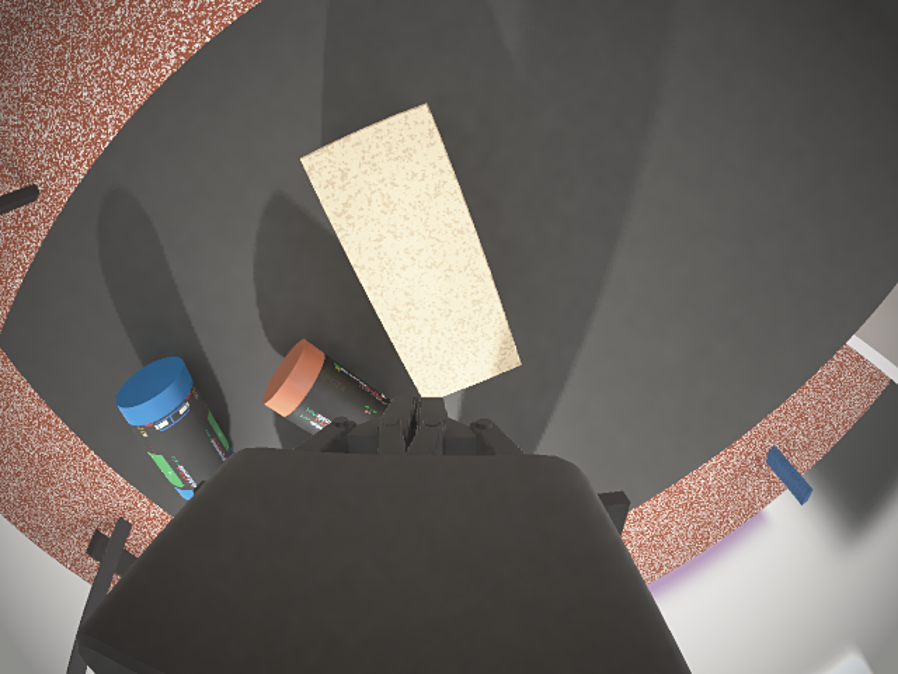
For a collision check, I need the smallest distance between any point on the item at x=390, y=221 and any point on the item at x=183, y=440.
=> roughly 14.5 centimeters
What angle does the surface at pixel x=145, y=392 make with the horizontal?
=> roughly 90 degrees
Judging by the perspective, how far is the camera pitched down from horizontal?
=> roughly 59 degrees
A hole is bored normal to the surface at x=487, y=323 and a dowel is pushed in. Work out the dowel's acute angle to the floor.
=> roughly 90 degrees
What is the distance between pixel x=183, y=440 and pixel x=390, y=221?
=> roughly 19.8 centimeters
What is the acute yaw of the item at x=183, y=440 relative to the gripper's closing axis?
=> roughly 83 degrees
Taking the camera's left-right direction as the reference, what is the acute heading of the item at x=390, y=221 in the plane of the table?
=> roughly 69 degrees
